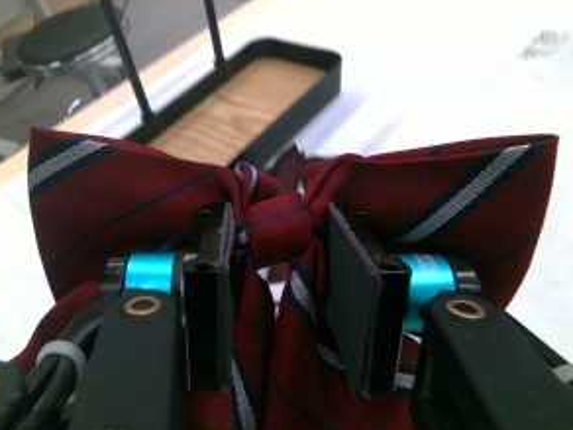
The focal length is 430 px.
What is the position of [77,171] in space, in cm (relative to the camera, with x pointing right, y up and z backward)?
(-4.6, 1.0, -9.0)

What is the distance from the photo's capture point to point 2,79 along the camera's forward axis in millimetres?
1865

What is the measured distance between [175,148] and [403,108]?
0.19m

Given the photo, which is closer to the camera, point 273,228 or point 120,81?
point 273,228

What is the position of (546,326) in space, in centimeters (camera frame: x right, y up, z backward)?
(12.9, -5.6, -22.8)

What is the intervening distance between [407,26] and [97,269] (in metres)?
0.44

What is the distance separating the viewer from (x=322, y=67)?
38.3 cm

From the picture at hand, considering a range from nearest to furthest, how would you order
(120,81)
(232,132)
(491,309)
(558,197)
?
(491,309) < (558,197) < (232,132) < (120,81)

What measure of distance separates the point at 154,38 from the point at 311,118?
188.3 centimetres

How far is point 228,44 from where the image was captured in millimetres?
461

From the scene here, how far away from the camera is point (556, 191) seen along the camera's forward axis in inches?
11.28

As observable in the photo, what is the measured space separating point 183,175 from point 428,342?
0.06 metres

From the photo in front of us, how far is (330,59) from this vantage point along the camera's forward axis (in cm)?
37.3

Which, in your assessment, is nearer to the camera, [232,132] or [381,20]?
[232,132]

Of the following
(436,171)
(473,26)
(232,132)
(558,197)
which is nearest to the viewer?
(436,171)

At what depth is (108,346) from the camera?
0.06 meters

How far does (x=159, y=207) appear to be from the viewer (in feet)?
0.31

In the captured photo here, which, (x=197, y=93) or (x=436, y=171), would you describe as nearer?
(x=436, y=171)

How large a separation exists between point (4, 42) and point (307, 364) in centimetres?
262.6

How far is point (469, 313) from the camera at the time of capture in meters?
0.07

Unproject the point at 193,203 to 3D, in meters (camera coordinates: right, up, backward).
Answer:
(-0.022, 0.003, -0.096)

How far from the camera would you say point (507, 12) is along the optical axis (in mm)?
440

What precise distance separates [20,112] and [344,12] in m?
1.67
